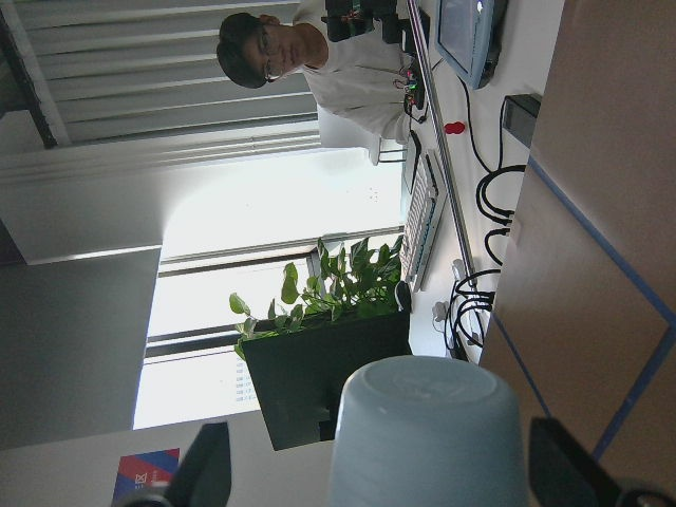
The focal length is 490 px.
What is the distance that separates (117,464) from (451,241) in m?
2.208

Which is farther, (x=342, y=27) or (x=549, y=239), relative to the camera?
(x=342, y=27)

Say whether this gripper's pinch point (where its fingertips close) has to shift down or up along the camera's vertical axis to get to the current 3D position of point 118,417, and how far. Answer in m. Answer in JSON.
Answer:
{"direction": "down", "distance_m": 0.850}

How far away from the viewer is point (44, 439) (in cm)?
259.1

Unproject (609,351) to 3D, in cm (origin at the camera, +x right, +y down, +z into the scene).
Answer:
(23.8, 8.6, 43.2)

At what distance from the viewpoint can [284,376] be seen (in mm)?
965

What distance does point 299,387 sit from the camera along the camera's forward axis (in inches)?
39.45

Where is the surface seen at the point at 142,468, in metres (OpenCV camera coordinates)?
(-0.974, 1.057, 2.410)

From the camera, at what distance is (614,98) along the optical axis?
38.1cm

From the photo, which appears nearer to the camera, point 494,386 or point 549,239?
point 494,386

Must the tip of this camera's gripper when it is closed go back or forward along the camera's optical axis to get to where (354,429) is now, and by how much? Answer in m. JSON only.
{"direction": "back", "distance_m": 0.024}

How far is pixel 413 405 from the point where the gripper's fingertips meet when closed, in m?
0.036

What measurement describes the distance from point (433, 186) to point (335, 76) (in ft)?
1.934

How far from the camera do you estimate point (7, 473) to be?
2.386m

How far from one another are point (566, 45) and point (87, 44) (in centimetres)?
333.1

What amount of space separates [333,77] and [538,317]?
1.106m

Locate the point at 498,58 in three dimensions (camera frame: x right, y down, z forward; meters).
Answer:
(0.231, -0.285, 0.718)

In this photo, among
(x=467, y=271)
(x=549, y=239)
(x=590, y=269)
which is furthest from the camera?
(x=467, y=271)

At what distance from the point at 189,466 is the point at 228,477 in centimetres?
3.1

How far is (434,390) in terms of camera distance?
13.6cm

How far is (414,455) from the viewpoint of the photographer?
12.3cm

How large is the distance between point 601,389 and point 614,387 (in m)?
0.022

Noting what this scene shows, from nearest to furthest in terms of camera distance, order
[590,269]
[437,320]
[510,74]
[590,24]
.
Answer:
1. [590,24]
2. [590,269]
3. [510,74]
4. [437,320]

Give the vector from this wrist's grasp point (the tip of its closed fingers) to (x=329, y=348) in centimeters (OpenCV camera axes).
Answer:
(-3.3, 12.1, 76.8)

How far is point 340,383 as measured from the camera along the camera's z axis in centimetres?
102.4

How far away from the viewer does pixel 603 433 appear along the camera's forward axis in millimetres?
458

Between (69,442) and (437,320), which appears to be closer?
(437,320)
